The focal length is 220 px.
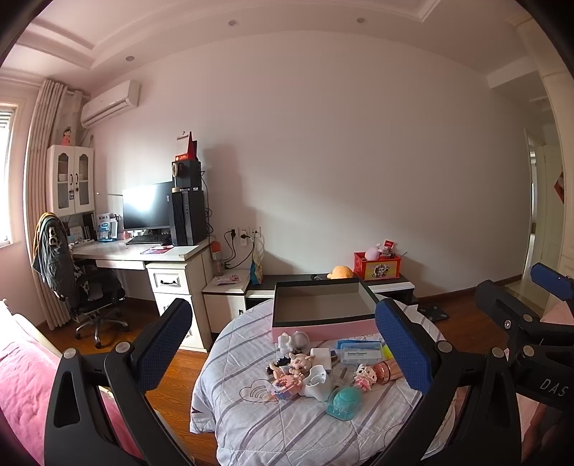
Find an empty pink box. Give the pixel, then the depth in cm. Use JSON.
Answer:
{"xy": [323, 328], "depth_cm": 46.6}

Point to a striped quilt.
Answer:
(287, 430)

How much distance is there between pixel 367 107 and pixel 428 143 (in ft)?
2.088

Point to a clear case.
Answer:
[344,400]

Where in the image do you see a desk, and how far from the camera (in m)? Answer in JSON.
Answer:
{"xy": [144, 253], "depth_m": 1.256}

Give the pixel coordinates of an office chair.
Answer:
(93,298)

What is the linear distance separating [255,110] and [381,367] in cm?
176.0

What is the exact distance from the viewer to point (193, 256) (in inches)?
51.98

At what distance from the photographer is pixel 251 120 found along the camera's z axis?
1.541m

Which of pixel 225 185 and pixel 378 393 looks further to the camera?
pixel 225 185

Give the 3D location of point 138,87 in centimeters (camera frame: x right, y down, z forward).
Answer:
(-141.2, -146.4, 146.5)

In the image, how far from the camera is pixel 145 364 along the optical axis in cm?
6.2

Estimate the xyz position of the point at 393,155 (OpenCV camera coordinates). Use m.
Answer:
(0.899, -0.645, 1.539)

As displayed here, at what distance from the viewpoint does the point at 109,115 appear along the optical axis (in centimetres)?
149.0

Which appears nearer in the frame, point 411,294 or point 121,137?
point 411,294

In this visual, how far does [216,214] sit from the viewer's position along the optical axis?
5.480ft

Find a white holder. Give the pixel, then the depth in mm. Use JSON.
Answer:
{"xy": [318, 385], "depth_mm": 296}

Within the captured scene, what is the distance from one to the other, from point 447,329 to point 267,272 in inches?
61.56

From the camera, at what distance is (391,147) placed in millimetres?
1529

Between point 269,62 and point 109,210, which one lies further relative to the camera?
point 109,210

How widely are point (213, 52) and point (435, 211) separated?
8.046 ft

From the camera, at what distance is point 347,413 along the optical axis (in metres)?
0.255

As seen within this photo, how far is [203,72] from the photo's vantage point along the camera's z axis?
1.465 meters
